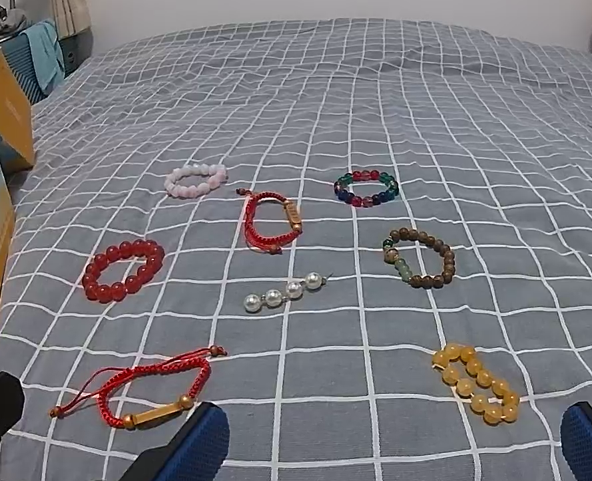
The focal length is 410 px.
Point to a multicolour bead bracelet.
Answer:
[365, 187]

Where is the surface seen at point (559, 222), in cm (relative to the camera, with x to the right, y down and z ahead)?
(24.7, -2.4, 33.4)

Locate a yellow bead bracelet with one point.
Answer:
(475, 383)

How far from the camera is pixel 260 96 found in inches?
29.72

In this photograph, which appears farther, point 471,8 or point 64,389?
point 471,8

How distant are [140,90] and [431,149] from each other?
745mm

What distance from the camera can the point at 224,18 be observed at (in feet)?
3.905

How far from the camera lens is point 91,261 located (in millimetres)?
350

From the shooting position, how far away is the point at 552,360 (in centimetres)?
21.3

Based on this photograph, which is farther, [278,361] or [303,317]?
[303,317]

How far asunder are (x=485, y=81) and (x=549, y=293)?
730 mm

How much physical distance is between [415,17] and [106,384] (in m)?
1.262

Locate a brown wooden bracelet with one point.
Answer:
(419, 258)

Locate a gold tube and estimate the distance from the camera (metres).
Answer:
(158, 413), 0.204 metres

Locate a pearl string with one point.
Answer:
(291, 293)

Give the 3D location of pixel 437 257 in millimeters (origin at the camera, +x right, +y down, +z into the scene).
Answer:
(110, 12, 307)

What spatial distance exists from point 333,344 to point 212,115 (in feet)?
1.774

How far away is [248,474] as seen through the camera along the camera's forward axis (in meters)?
0.174

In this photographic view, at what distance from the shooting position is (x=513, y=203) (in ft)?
1.191

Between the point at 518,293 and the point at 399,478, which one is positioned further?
the point at 518,293

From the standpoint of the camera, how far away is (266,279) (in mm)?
302

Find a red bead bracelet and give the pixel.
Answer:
[122,270]

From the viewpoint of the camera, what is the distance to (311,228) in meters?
0.348
